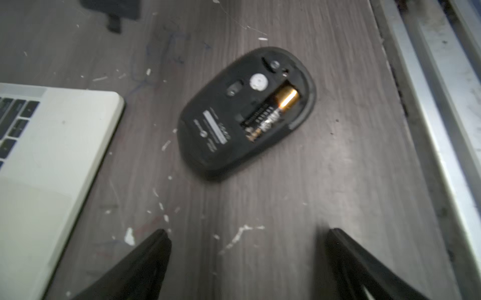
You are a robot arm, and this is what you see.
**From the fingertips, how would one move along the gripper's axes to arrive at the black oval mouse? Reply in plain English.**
0.006 meters right, 0.061 meters up and 0.044 meters forward in the hand's frame.

